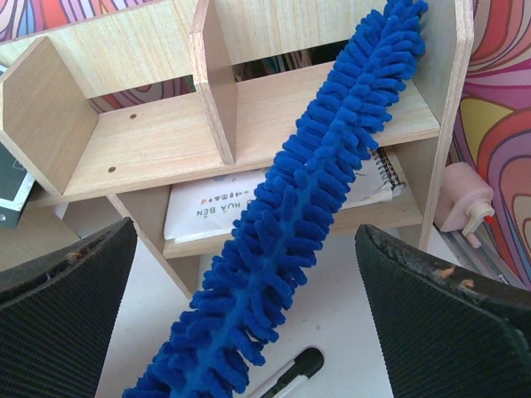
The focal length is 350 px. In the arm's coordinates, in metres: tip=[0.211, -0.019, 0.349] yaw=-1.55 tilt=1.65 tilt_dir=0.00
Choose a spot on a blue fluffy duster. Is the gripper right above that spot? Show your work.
Blue fluffy duster: at (251, 282)
Where the gripper would land: (281, 318)
Gap right in the picture ≈ -0.015 m
Gap up in the picture ≈ 0.016 m
Picture right, in the arm's axes = (cos(yaw), sin(yaw)) = (cos(-1.55), sin(-1.55)) = (0.021, -1.000)
Picture up, in the arm's axes = (-sin(yaw), cos(yaw)) = (1.000, 0.021)
Move = gap right · picture right + gap up · picture up = -0.015 · (0.021, -1.000) + 0.016 · (1.000, 0.021) = (0.016, 0.015) m
Goal = tip + move = (0.211, -0.019) + (0.016, 0.015) = (0.227, -0.004) m
Length of the move = √(0.016² + 0.015²) = 0.022 m
Lined up (within 0.02 m)? 0.022 ≥ 0.02, so no
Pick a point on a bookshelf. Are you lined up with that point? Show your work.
Bookshelf: at (124, 155)
Where the gripper would land: (281, 318)
Gap right in the picture ≈ -0.162 m
Gap up in the picture ≈ 0.199 m
Picture right, in the arm's axes = (cos(yaw), sin(yaw)) = (cos(-1.55), sin(-1.55)) = (0.021, -1.000)
Picture up, in the arm's axes = (-sin(yaw), cos(yaw)) = (1.000, 0.021)
Move = gap right · picture right + gap up · picture up = -0.162 · (0.021, -1.000) + 0.199 · (1.000, 0.021) = (0.196, 0.166) m
Goal = tip + move = (0.211, -0.019) + (0.196, 0.166) = (0.407, 0.147) m
Length of the move = √(0.196² + 0.166²) = 0.257 m
Lined up (within 0.02 m)? 0.257 ≥ 0.02, so no
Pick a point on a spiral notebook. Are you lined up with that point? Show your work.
Spiral notebook: at (203, 209)
Where the gripper would land: (281, 318)
Gap right in the picture ≈ -0.111 m
Gap up in the picture ≈ 0.207 m
Picture right, in the arm's axes = (cos(yaw), sin(yaw)) = (cos(-1.55), sin(-1.55)) = (0.021, -1.000)
Picture up, in the arm's axes = (-sin(yaw), cos(yaw)) = (1.000, 0.021)
Move = gap right · picture right + gap up · picture up = -0.111 · (0.021, -1.000) + 0.207 · (1.000, 0.021) = (0.205, 0.115) m
Goal = tip + move = (0.211, -0.019) + (0.205, 0.115) = (0.416, 0.096) m
Length of the move = √(0.205² + 0.115²) = 0.235 m
Lined up (within 0.02 m)? 0.235 ≥ 0.02, so no
